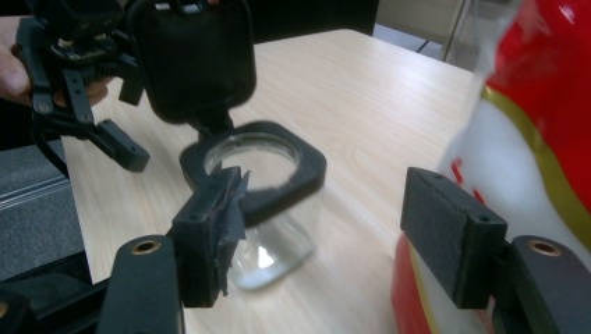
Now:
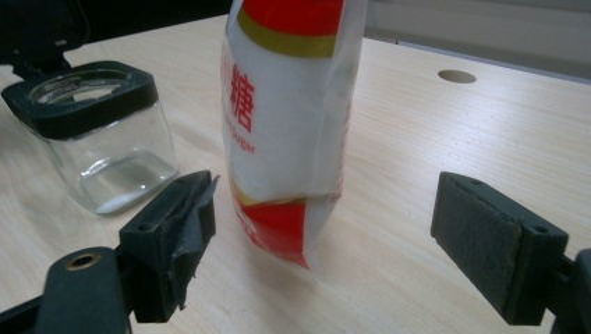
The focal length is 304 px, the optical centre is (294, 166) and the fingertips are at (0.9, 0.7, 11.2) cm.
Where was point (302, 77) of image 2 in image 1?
out of view
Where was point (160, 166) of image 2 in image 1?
[304, 241]
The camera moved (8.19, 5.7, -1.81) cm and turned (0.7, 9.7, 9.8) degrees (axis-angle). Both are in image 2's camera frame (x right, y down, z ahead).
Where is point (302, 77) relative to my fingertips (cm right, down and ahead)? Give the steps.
Match in image 1: out of view, so can't triangulate
Depth by eye ≈ 10.2 cm
Right of the camera = (x − centre x) × depth ÷ focal length = (302 − 294) × 10.2 ÷ 304 = 0.3 cm
Down from the camera = (y − centre y) × depth ÷ focal length = (77 − 166) × 10.2 ÷ 304 = -3.0 cm
From the fingertips = (right, down, depth) − fingertips = (0.3, -3.0, 10.2) − (0.9, 0.7, 11.2) = (-0.6, -3.7, -1.0) cm
If I closed now, would that point be between the fingertips? no
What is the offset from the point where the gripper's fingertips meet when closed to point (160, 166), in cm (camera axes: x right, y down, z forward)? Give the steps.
Match in image 1: (304, 241)
Lens distortion: small
Without the rotation = (304, 241) rotated by (-0.7, -9.7, -9.8) degrees = (266, 247)
Parallax in x = 266 − 160 = 106 px
Pixels from centre = 266 − 294 = -28 px
Depth = (focal length × move right − pixels from centre × move ahead) ÷ parallax = (304 × 8.19 − (-28) × (-1.81)) ÷ 106 = (2489.76 − 50.68) ÷ 106 = 2439.08 ÷ 106 = 23.0 cm
Right of the camera = (x − centre x) × depth ÷ focal length = (160 − 294) × 23.0 ÷ 304 = -10.1 cm
Down from the camera = (y − centre y) × depth ÷ focal length = (166 − 166) × 23.0 ÷ 304 = 0.0 cm
From the fingertips = (right, down, depth) − fingertips = (-10.1, 0.0, 23.0) − (0.9, 0.7, 11.2) = (-11.0, -0.7, 11.8) cm
If I closed now, would that point be between the fingertips? no
